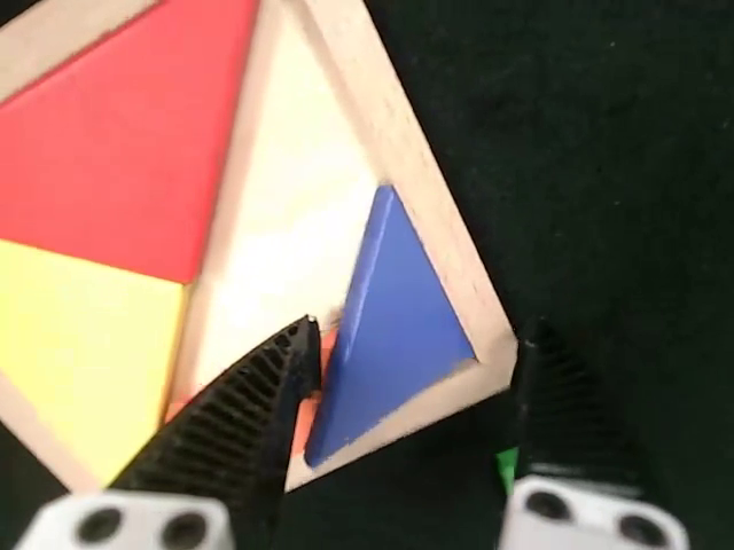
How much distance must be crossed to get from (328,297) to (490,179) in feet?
0.16

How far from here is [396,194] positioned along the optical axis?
0.382 ft

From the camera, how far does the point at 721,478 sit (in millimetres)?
162

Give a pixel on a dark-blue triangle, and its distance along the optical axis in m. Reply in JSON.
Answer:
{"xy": [395, 309], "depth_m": 0.125}

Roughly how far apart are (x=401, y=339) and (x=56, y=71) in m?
0.09

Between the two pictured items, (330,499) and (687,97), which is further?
(330,499)

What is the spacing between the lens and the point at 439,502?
15.6 cm

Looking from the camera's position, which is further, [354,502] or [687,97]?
[354,502]

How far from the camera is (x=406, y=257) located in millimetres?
121

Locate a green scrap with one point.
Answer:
[506,465]

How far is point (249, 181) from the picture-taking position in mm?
117

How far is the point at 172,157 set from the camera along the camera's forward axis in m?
0.11

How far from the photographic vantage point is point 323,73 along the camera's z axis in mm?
109

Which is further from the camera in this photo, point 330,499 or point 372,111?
point 330,499

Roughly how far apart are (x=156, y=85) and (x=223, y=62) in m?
0.01

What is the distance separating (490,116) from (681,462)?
4.83 inches

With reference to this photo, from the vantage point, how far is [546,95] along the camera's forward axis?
116 millimetres

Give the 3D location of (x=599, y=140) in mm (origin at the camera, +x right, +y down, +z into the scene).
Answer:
(55, -29, 121)

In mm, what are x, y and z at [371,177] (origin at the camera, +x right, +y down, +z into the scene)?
(2, -21, 119)
